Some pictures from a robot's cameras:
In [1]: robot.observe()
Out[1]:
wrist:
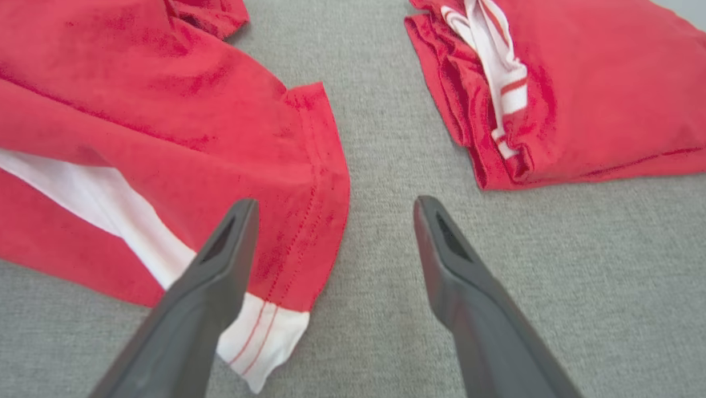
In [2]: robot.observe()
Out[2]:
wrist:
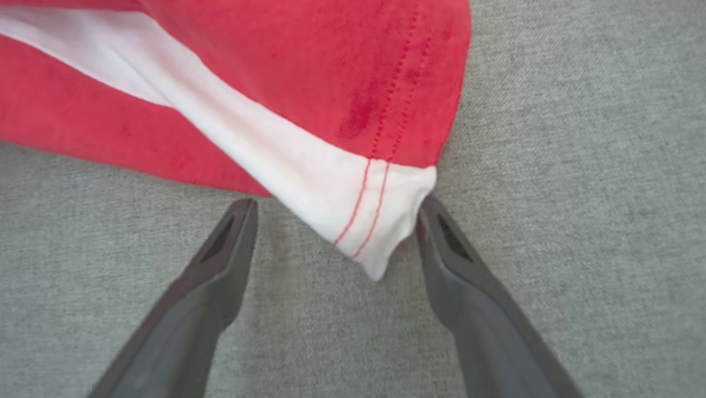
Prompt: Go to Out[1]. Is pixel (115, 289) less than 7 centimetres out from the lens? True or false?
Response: false

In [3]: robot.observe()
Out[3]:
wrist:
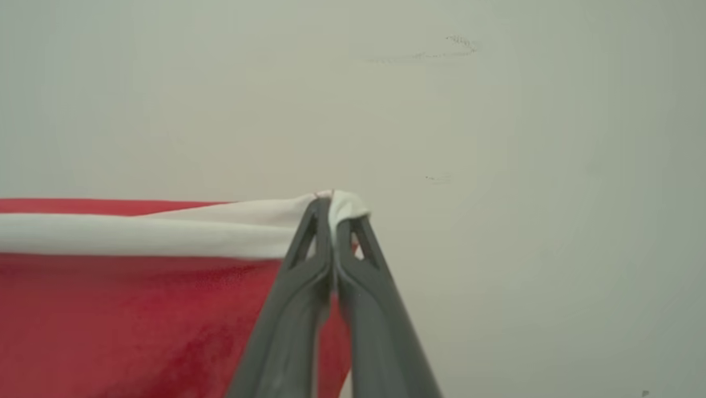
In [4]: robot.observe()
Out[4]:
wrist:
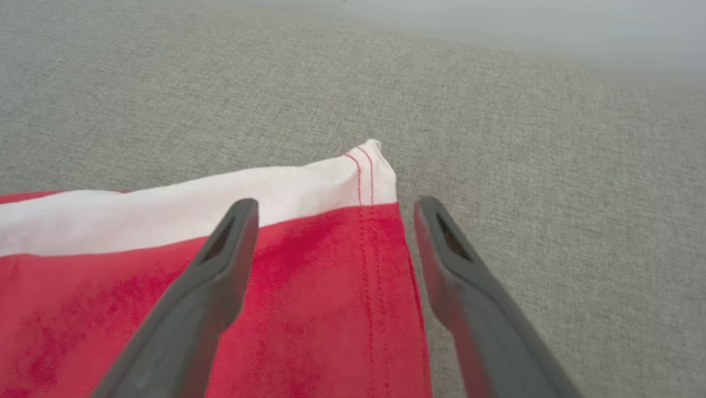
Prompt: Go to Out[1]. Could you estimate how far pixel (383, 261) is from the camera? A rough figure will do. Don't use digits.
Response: seventeen centimetres

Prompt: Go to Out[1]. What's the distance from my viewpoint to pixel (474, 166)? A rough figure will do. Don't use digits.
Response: twenty centimetres

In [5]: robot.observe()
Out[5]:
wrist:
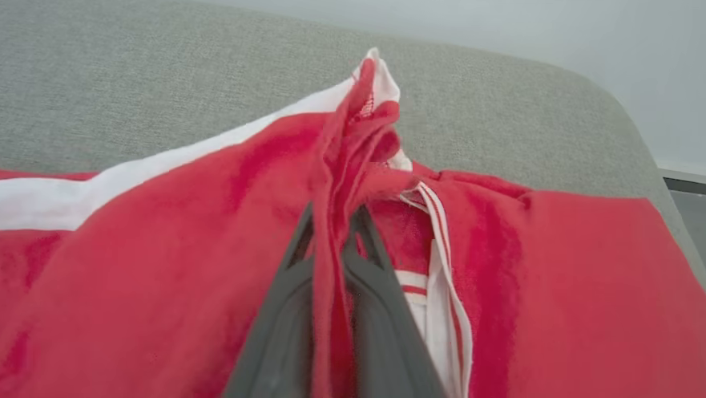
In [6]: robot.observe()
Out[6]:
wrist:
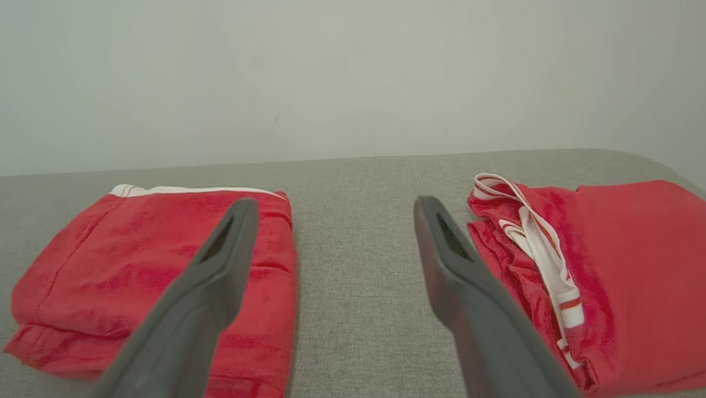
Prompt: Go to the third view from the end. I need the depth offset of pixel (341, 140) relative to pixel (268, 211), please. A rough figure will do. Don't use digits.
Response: three centimetres

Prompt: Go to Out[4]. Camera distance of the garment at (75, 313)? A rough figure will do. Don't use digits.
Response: fourteen centimetres

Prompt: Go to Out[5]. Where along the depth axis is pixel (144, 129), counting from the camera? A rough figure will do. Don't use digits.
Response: twenty-one centimetres

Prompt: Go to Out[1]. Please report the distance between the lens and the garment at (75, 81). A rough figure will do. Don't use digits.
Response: sixteen centimetres

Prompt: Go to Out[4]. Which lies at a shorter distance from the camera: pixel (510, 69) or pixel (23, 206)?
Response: pixel (23, 206)

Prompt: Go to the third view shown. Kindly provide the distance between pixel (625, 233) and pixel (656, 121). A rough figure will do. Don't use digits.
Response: eleven centimetres

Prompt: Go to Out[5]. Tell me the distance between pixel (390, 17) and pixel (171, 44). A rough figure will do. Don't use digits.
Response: twenty-nine centimetres

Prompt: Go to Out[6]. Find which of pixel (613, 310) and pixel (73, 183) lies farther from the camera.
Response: pixel (73, 183)

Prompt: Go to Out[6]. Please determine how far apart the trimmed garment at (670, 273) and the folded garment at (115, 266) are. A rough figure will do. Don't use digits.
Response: thirty-five centimetres

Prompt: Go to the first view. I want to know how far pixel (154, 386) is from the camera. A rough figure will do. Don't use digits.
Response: six centimetres

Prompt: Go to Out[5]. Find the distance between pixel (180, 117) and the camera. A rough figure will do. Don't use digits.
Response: twenty-two centimetres

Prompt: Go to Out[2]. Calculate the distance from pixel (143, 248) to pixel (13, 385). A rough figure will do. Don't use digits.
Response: six centimetres

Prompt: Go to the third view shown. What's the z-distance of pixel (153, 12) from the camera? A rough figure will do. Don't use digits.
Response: forty-two centimetres

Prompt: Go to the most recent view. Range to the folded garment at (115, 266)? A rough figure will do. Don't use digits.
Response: twenty-four centimetres

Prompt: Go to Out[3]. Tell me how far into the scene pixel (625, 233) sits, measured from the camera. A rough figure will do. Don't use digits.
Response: thirty-six centimetres

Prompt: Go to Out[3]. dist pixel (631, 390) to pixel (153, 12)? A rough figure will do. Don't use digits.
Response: fifty-nine centimetres

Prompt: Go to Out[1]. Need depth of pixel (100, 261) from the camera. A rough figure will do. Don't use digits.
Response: fifteen centimetres

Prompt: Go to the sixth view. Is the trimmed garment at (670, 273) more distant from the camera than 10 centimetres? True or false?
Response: true

